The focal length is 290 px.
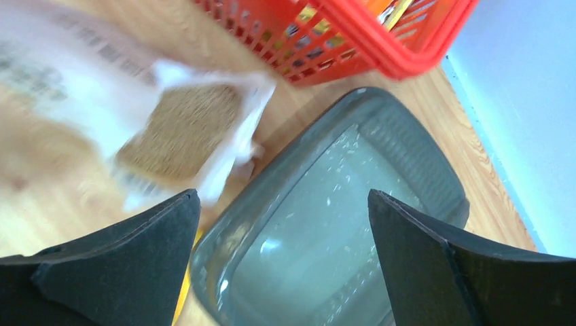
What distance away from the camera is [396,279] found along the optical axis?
115 mm

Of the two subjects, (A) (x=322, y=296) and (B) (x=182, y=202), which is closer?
(B) (x=182, y=202)

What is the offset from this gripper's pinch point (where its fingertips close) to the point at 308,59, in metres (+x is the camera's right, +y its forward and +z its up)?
(0.030, 0.146, 0.121)

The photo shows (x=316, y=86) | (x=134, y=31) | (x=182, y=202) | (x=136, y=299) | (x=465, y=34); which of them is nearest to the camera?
(x=136, y=299)

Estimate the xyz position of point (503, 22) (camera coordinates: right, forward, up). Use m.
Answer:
(0.305, 0.402, 0.194)

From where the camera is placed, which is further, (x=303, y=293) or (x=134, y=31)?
(x=303, y=293)

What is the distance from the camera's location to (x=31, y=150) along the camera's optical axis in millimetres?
333

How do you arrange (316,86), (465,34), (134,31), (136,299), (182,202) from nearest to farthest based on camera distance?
(136,299) < (182,202) < (134,31) < (316,86) < (465,34)

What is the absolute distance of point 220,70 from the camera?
0.389m

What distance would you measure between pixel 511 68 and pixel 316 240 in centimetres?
38.7

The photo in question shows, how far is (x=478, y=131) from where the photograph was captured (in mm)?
516

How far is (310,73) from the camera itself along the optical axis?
328 mm

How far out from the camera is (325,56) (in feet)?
0.866

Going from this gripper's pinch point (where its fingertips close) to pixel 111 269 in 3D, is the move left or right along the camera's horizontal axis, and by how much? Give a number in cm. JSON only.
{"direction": "left", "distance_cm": 3.9}

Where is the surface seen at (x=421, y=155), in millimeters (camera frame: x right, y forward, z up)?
(183, 390, 8)

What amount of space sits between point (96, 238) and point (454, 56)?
56.8 cm

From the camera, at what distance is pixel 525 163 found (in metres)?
0.498

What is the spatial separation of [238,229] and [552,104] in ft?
1.538

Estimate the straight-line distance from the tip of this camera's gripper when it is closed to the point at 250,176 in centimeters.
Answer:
25.8

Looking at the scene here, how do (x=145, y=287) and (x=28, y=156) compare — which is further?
(x=28, y=156)

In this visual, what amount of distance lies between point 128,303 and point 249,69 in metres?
0.357

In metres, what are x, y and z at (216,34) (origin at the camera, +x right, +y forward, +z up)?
(-0.092, 0.387, 0.168)

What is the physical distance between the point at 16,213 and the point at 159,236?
1.141 feet

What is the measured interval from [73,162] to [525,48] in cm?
60.9

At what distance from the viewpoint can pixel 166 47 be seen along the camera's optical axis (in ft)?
1.213

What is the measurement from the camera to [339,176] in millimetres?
434

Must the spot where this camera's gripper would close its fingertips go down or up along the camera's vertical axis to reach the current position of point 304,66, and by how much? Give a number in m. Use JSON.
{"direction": "up", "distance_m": 0.120}
